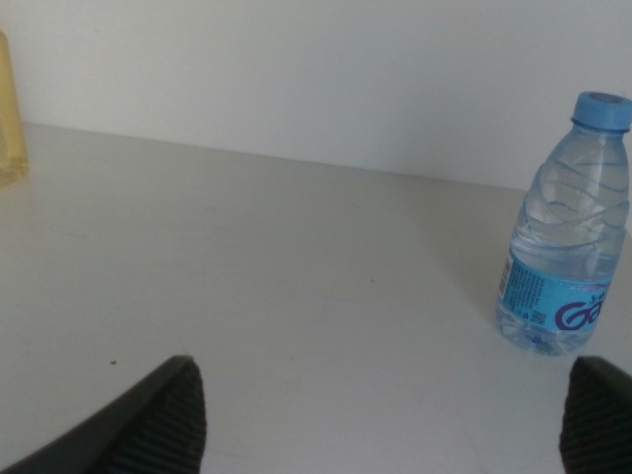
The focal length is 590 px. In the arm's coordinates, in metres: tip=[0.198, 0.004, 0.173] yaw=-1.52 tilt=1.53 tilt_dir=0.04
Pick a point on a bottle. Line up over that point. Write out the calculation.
Bottle: pixel (569, 235)
Where the gripper would land: below the image
Offset right in the image ≈ 0.122 m
Offset up in the image ≈ 0.224 m
Image right, in the arm's axes = (cos(yaw), sin(yaw)) = (cos(-1.52), sin(-1.52)) = (0.051, -0.999)
Image up, in the arm's axes = (-sin(yaw), cos(yaw)) = (0.999, 0.051)
Move = offset right · image right + offset up · image up = 0.122 · (0.051, -0.999) + 0.224 · (0.999, 0.051) = (0.230, -0.110) m
New position = tip + move = (0.198, 0.004) + (0.230, -0.110) = (0.428, -0.106) m
Distance to move = √(0.230² + (-0.110)²) = 0.255 m
Lined up already (within 0.02 m)? 0.255 ≥ 0.02, so no
